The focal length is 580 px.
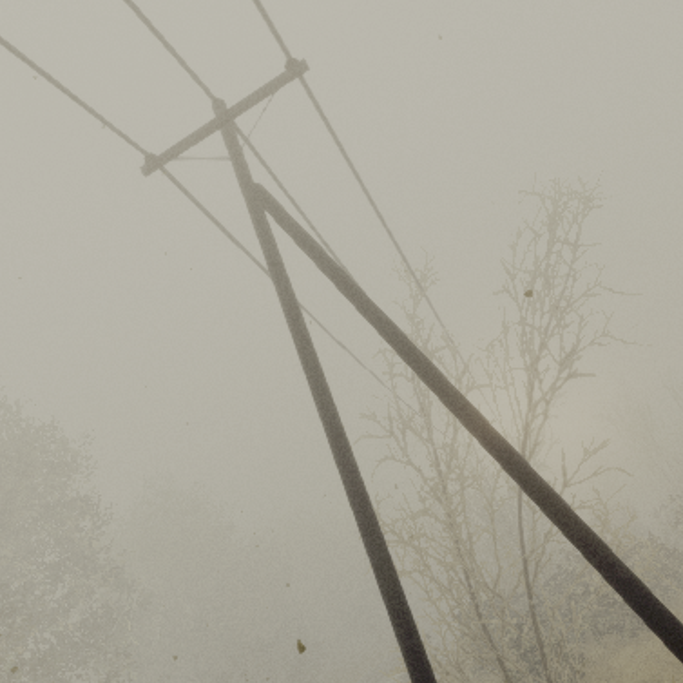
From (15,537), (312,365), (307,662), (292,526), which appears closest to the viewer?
(312,365)

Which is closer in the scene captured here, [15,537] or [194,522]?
[15,537]

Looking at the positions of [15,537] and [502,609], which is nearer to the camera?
[502,609]

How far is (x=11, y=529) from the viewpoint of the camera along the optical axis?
24.1m

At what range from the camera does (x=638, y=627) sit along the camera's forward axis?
63.5ft

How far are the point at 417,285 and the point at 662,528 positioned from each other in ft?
106

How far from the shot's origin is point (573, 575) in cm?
2374

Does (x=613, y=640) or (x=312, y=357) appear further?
(x=613, y=640)

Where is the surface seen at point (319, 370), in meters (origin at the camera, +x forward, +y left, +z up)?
(7.46, 0.29, -0.42)

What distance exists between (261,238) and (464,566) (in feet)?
25.8

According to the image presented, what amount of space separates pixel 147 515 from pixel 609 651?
32.3 meters

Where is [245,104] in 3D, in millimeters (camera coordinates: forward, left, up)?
(8947, 1431, 3420)

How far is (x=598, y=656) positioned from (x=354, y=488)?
57.3ft

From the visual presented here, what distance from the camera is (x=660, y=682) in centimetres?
1418

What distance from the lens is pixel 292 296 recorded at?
25.9 feet

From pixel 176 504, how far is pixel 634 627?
3348 centimetres

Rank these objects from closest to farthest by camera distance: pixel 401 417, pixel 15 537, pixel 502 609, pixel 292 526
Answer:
pixel 502 609 → pixel 401 417 → pixel 15 537 → pixel 292 526

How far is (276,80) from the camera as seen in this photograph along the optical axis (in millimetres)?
8848
